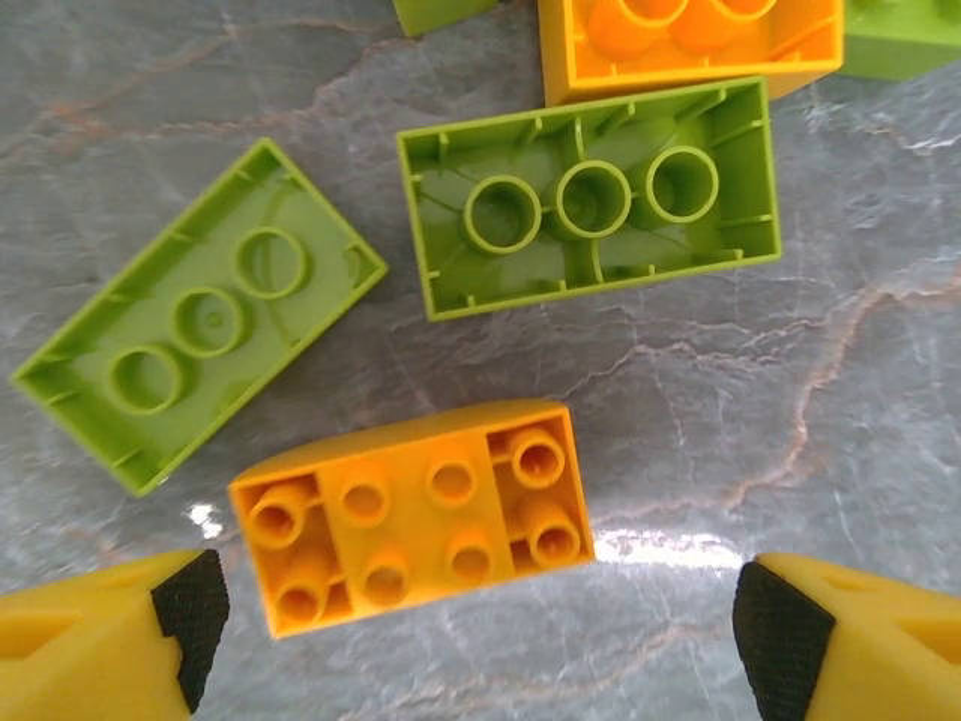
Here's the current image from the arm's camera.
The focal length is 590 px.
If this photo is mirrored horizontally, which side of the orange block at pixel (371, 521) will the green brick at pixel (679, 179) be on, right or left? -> left
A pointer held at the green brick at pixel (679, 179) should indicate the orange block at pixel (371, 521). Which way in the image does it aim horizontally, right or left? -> left
